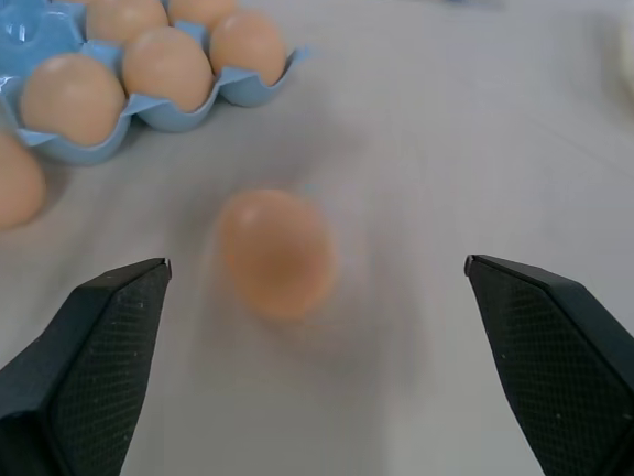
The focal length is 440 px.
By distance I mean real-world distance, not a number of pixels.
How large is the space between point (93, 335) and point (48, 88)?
0.484 feet

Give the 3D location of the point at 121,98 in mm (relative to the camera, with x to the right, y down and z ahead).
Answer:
(-87, -62, 189)

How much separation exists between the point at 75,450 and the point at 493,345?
3.13 inches

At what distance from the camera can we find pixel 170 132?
216mm

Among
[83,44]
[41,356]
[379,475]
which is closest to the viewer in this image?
[41,356]

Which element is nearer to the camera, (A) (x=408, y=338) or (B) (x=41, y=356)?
(B) (x=41, y=356)

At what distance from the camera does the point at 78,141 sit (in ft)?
0.585

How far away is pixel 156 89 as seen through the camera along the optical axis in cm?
19.1

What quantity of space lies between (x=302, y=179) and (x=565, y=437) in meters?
0.155

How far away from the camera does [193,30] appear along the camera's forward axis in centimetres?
22.0

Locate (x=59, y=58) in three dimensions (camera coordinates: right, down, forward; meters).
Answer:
(-0.106, -0.074, 0.173)

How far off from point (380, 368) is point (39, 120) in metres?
0.165

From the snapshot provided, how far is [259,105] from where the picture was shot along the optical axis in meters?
0.235

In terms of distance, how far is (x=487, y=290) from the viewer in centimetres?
9.7

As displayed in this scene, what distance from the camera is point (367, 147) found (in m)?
0.226

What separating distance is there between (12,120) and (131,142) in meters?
0.050

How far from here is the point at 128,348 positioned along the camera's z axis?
76 millimetres

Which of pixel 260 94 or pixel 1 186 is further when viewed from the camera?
pixel 260 94

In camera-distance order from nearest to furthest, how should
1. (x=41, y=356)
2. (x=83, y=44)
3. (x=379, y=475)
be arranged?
(x=41, y=356) < (x=379, y=475) < (x=83, y=44)

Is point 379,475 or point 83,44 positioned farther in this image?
point 83,44

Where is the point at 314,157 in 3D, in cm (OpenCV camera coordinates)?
(-0.2, -4.0, 21.7)

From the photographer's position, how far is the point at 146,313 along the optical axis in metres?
0.086

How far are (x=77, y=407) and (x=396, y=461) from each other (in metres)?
0.105
